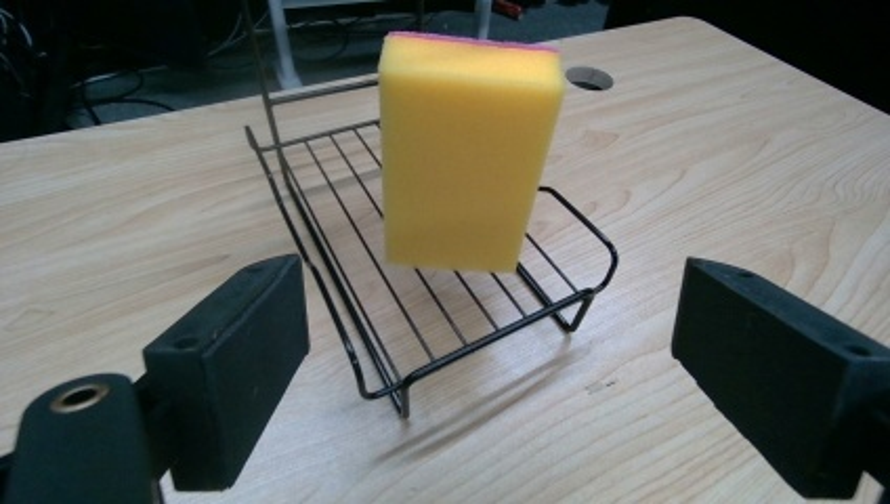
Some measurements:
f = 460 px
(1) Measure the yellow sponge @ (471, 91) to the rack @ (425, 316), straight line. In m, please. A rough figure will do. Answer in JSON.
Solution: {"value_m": 0.14}
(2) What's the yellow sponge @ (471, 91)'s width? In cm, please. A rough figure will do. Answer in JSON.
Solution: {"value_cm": 7}
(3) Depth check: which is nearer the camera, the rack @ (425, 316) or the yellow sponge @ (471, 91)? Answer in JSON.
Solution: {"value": "yellow sponge"}
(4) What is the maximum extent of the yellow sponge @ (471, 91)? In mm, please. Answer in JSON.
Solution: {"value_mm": 108}
